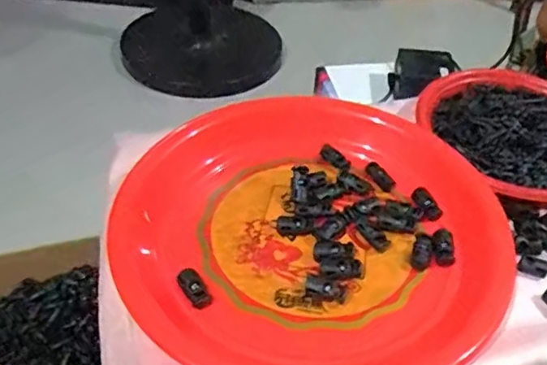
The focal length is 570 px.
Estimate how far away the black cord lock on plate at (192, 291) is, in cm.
35.1
